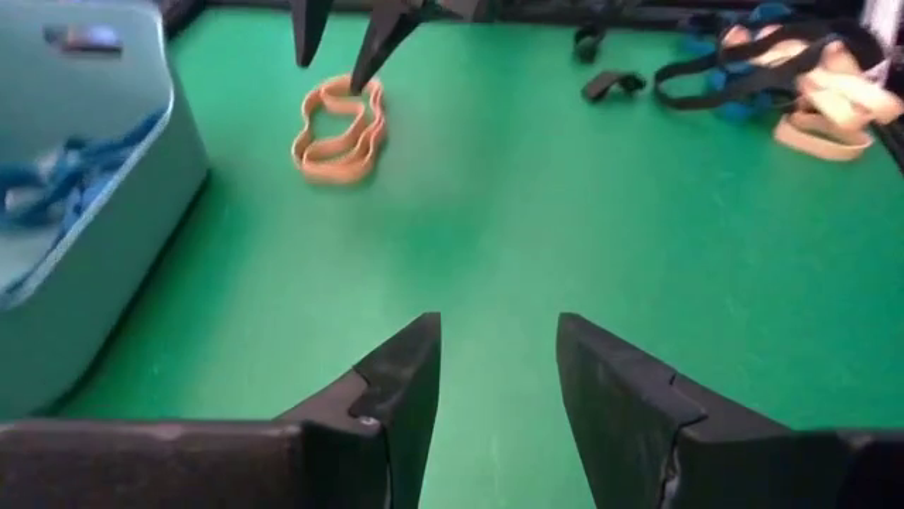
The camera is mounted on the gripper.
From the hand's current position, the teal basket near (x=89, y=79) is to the left.
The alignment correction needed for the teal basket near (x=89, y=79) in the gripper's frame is 29.3 centimetres left and 6.6 centimetres up.
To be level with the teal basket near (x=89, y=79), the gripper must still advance 27.7 centimetres.
